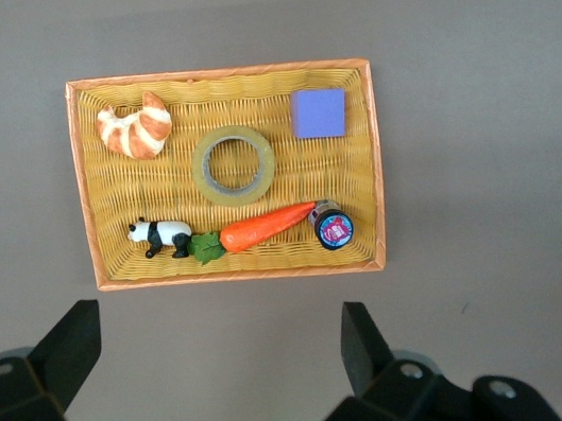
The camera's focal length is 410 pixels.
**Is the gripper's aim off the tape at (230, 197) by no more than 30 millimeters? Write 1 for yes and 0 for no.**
1

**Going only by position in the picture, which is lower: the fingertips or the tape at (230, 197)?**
The fingertips are lower in the picture.

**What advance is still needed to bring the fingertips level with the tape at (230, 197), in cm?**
The tape at (230, 197) is 39.6 centimeters ahead.

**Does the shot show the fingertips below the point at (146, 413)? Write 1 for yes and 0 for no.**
0.

